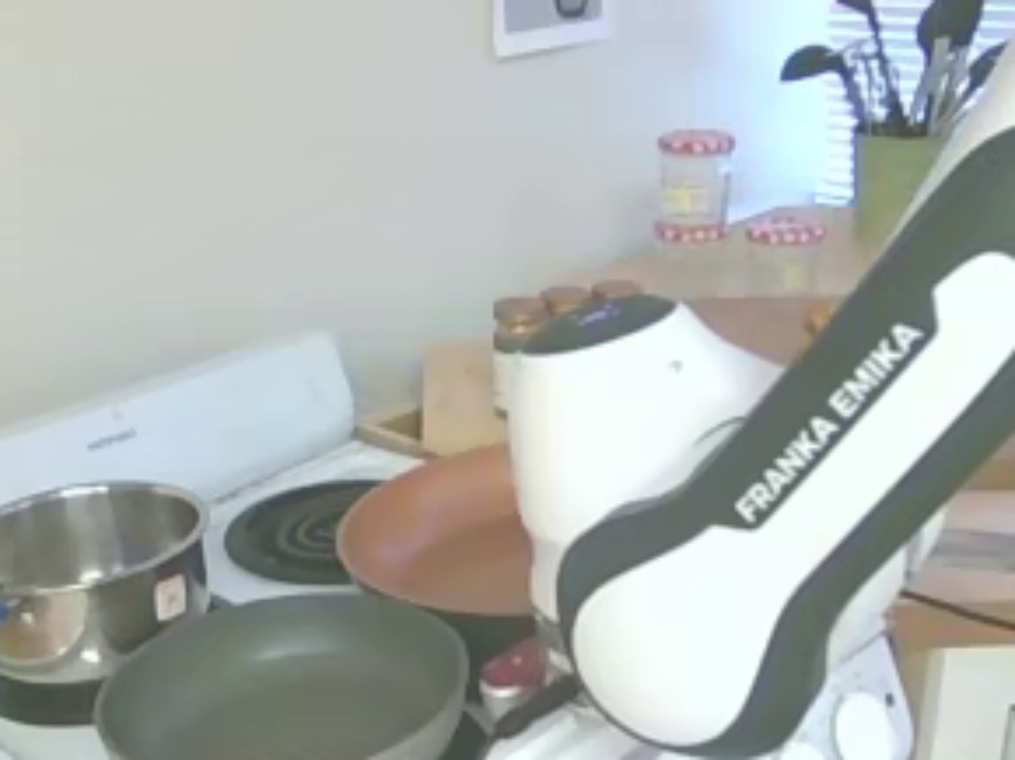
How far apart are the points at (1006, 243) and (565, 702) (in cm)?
30.7
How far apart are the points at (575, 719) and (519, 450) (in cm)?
12.8
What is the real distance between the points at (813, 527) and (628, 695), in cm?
9.3
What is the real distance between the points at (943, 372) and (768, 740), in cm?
14.7
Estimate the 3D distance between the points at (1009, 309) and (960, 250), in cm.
2.1
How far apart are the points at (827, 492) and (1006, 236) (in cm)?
9.1
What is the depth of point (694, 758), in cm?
65.8
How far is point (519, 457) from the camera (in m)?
0.589
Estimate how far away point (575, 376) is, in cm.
55.4
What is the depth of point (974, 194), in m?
0.372
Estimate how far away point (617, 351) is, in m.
0.547
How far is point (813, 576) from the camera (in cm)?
42.7
